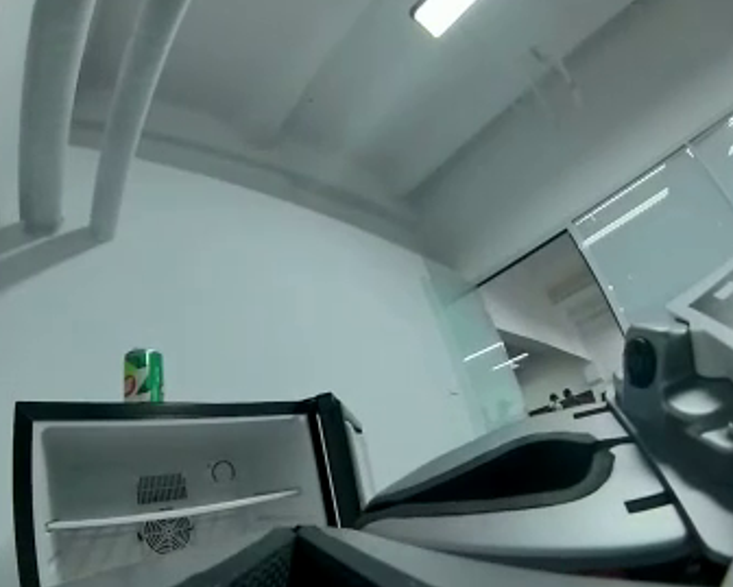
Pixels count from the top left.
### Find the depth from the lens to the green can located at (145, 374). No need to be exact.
0.4 m

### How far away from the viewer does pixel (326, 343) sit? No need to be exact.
1.5 m

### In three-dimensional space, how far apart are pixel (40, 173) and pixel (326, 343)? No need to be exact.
1.3 m

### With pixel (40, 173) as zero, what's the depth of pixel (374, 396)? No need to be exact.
0.8 m

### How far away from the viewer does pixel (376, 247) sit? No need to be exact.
2.4 m

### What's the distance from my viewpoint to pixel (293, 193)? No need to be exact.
2.1 m

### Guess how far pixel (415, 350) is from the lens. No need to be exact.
2.0 m

